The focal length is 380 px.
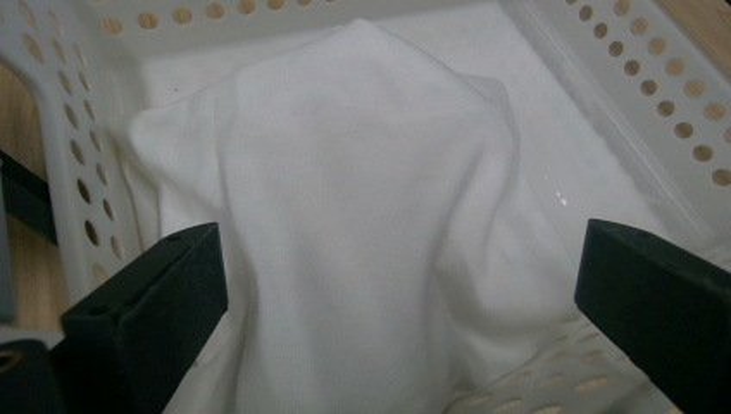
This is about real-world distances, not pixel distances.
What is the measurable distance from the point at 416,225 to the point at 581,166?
14.3 cm

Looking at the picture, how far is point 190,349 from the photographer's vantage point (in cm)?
7.2

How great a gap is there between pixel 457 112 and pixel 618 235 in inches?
2.90

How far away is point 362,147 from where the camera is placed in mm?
124

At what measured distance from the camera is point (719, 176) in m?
0.193

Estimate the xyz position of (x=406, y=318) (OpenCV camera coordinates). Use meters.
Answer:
(0.012, 0.031, 0.105)

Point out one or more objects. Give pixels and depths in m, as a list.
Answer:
- cloth (354, 225): 0.113 m

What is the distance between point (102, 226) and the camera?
0.398 feet

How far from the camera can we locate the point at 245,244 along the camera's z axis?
11.1 centimetres

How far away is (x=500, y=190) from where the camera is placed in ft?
0.442

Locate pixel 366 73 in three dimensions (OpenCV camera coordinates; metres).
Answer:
(0.001, -0.050, 0.139)

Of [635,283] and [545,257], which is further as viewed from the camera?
[545,257]

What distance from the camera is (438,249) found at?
0.116 metres

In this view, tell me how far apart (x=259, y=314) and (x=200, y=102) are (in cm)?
9.3

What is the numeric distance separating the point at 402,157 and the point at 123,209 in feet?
0.356

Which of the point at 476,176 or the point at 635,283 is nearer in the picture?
the point at 635,283

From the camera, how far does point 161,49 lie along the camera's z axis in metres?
0.183

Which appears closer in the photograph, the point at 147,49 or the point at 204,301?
the point at 204,301
